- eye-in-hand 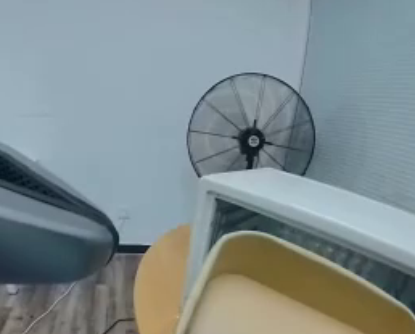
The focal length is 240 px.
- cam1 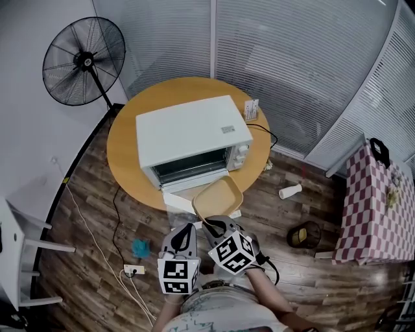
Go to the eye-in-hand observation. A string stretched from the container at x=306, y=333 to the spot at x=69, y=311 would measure 146.6 cm.
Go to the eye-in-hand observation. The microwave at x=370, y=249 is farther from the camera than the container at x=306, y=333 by 9.5 cm.
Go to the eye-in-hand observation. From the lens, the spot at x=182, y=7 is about 162.4 cm away.
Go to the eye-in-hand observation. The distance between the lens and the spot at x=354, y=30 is 124.5 cm.
